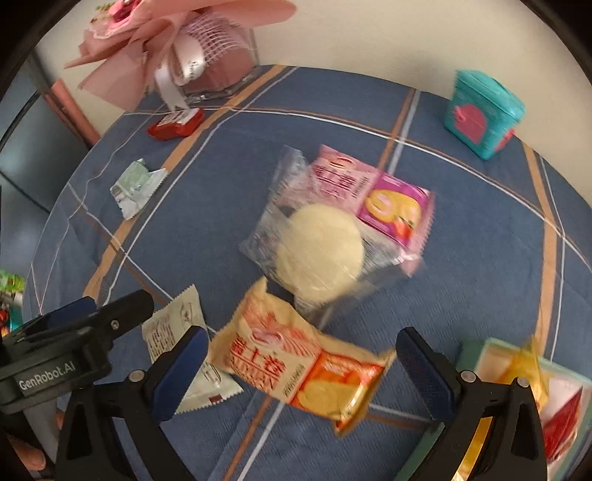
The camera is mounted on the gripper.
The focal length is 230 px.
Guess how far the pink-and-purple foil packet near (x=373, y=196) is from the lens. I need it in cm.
13.5 cm.

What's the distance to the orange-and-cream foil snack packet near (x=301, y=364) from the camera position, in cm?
10.5 cm.

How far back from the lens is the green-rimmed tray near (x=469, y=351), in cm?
11.0 cm.

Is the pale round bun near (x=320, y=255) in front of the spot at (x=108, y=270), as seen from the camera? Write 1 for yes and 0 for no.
1

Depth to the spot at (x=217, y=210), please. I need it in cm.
18.6 cm.

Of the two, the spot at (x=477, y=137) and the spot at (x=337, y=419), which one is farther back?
The spot at (x=477, y=137).

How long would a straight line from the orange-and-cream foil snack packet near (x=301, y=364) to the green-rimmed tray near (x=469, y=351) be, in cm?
11.1 cm.

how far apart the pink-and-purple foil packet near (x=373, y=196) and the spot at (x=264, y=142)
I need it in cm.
13.7 cm.

